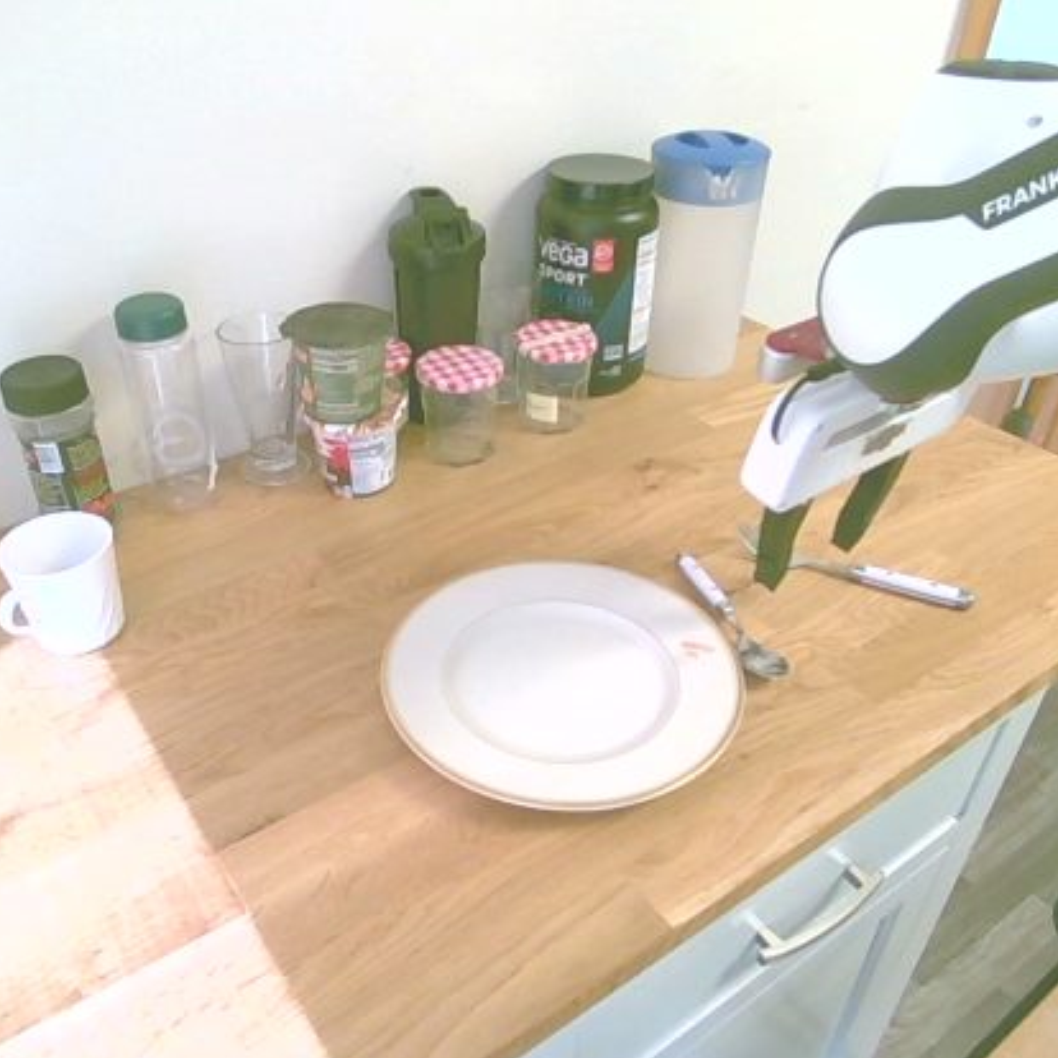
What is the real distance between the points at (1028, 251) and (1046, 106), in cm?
14.5
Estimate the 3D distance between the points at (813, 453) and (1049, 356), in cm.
15.5
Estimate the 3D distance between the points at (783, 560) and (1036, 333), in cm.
26.2
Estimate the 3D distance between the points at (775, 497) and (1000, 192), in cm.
23.9
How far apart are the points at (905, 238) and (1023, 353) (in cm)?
8.1
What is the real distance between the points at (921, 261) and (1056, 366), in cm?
11.0
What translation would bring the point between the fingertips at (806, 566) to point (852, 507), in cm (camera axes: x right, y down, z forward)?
3.3, -4.4, -0.4
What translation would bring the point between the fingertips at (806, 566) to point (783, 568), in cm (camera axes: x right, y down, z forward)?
-3.3, 0.2, -4.7
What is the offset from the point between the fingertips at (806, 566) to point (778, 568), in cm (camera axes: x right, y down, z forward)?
-3.6, 0.2, -4.7
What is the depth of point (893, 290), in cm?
45.8
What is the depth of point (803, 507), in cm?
66.9
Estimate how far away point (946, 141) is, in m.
0.52
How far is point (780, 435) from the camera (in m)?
0.61
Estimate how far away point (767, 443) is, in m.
0.61
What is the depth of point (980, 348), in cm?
44.7
